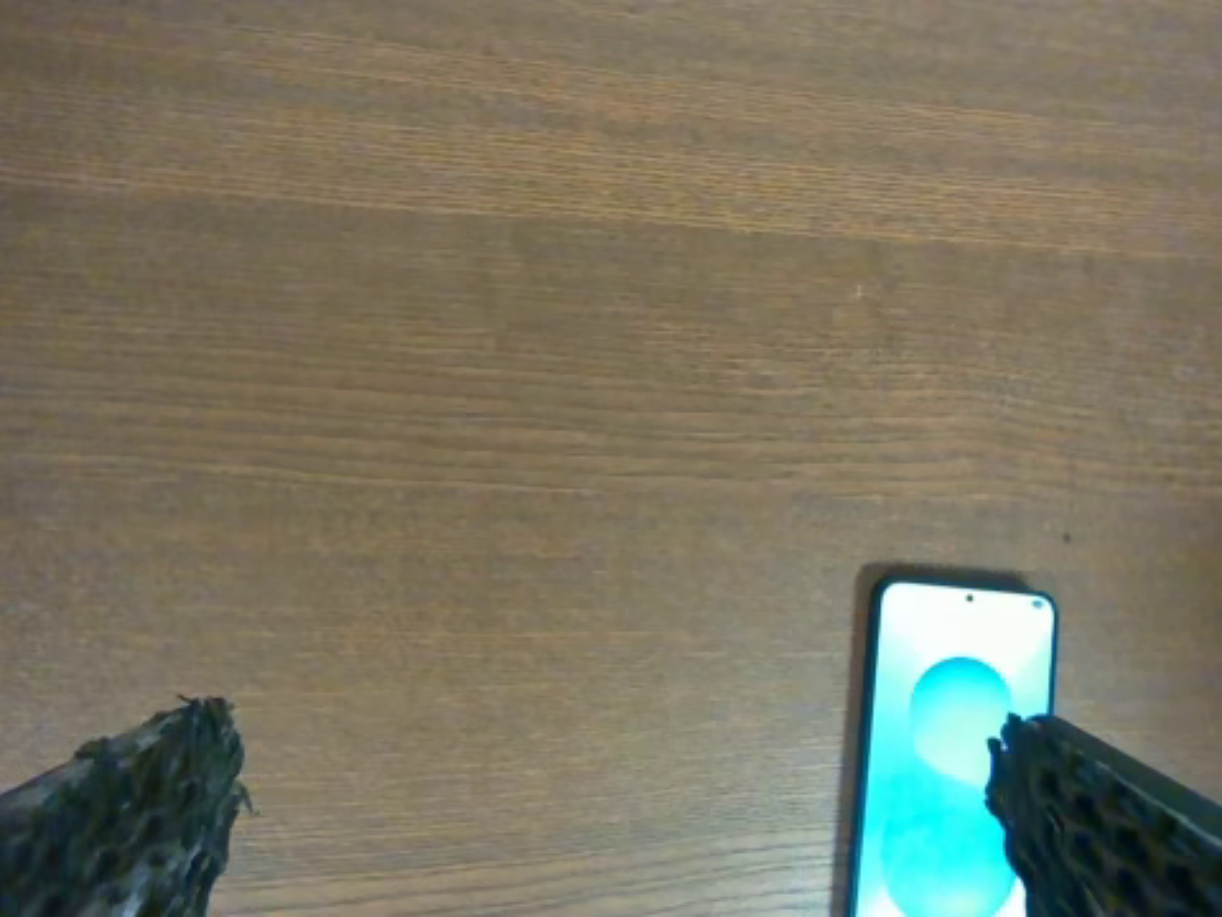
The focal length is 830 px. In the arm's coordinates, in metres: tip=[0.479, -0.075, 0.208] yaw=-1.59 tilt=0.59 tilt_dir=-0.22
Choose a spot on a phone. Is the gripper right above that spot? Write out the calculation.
Phone: pixel (966, 638)
Spot straight below the gripper: (547, 618)
Error right in the image ≈ 0.162 m
Error up in the image ≈ -0.006 m
Image right, in the arm's axes = (cos(yaw), sin(yaw)) = (cos(-1.59), sin(-1.59)) = (-0.019, -1.000)
Image up, in the arm's axes = (-sin(yaw), cos(yaw)) = (1.000, -0.019)
Move = error right * image right + error up * image up = 0.162 * (-0.019, -1.000) + (-0.006) * (1.000, -0.019) = (-0.009, -0.162) m
Target = tip + move = (0.479, -0.075) + (-0.009, -0.162) = (0.470, -0.237) m
Length of the move = sqrt((-0.009)^2 + (-0.162)^2) = 0.162 m
Lined up (within 0.02 m)? 0.162 >= 0.02, so no
